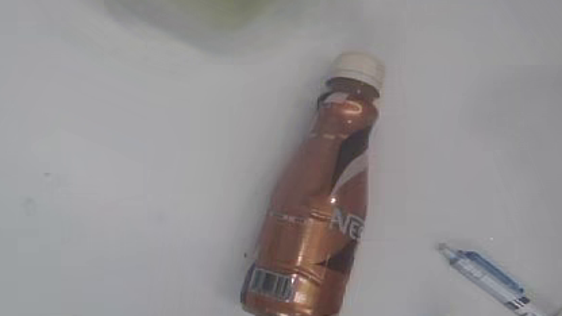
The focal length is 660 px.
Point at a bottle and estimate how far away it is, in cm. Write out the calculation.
Location: (297, 276)
Edges: (282, 175), (366, 202)
Size in the image = √((366 − 282)² + (202 − 175)²) = 88 px
Actual size ≈ 5.0 cm
Depth = focal length × actual size / size in the image = 660 × 5.0 / 88 = 37.5 cm
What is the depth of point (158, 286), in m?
0.410
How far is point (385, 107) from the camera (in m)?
0.430
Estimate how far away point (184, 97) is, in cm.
42.2
